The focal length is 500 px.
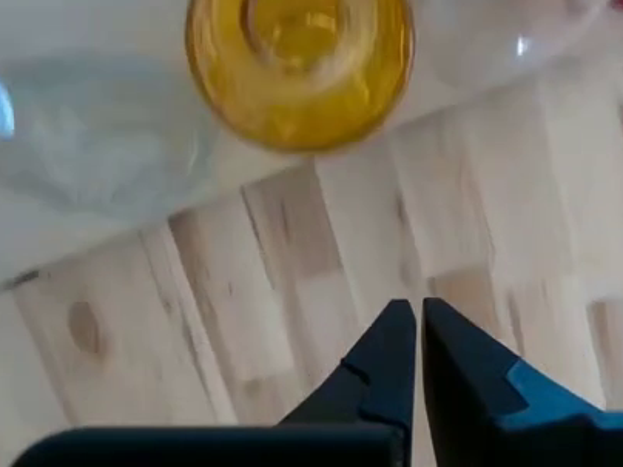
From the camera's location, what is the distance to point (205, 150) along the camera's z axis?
24.2 cm

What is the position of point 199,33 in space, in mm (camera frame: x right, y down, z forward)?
(-31, -57, 147)

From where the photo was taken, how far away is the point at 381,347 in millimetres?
79

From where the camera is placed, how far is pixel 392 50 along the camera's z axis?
5.92 inches

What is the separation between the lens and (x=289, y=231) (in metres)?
0.290

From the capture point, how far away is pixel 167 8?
0.234m

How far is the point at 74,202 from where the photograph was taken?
0.248 m

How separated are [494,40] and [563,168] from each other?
95mm

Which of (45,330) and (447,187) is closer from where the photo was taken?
(447,187)

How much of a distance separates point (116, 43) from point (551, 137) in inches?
9.10

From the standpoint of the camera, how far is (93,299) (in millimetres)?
301

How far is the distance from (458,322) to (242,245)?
8.45 inches

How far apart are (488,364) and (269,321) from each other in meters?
0.235

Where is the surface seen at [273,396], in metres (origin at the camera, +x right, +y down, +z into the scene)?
(-0.022, 0.098, 0.305)

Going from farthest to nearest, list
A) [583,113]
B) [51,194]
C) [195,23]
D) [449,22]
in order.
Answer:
[583,113], [51,194], [449,22], [195,23]

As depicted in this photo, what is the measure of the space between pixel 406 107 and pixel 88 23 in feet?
0.491

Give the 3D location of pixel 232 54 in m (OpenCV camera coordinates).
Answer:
(-0.021, -0.049, 0.140)

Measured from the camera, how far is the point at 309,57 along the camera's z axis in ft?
0.456

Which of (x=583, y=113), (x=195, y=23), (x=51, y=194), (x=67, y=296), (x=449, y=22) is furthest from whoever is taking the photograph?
(x=67, y=296)

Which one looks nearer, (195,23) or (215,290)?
(195,23)

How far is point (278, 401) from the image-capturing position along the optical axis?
0.305m

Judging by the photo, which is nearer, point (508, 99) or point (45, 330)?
point (508, 99)

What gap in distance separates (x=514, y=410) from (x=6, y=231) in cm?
25.6
